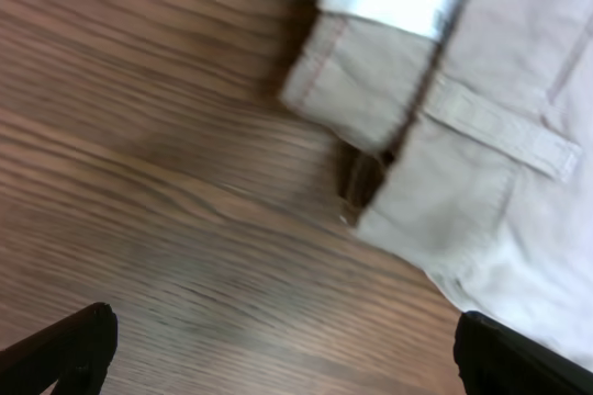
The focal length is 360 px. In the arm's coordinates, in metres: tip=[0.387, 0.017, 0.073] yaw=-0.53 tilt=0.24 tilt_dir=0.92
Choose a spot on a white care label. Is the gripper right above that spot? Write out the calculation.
White care label: pixel (422, 17)
Going straight down, the gripper lands at: (280, 233)
Error right in the picture: about 0.055 m
Error up in the picture: about 0.095 m
Picture right, in the arm's axes = (cos(yaw), sin(yaw)) = (cos(-0.53), sin(-0.53)) = (0.863, -0.506)
Picture up, in the arm's axes = (-sin(yaw), cos(yaw)) = (0.506, 0.863)
Move = error right * picture right + error up * picture up = 0.055 * (0.863, -0.506) + 0.095 * (0.506, 0.863) = (0.096, 0.054) m
Goal = tip + move = (0.387, 0.017) + (0.096, 0.054) = (0.483, 0.071) m
Length of the move = sqrt(0.096^2 + 0.054^2) = 0.110 m
Lined up (within 0.02 m)? 0.110 >= 0.02, so no
